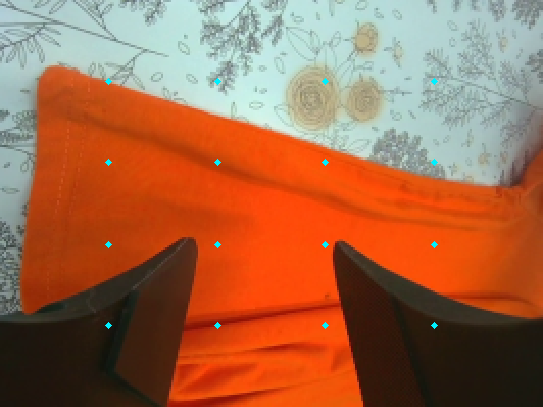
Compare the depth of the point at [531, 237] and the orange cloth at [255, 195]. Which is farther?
point at [531, 237]
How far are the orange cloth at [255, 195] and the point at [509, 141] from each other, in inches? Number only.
10.2
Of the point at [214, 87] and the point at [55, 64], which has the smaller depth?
point at [55, 64]
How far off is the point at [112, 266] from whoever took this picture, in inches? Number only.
7.1
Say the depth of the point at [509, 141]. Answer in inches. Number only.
12.0
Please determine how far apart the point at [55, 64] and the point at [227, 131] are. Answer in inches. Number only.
3.4
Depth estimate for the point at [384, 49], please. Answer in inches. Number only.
8.9
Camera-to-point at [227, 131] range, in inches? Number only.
7.2
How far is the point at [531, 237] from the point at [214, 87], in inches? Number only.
14.4
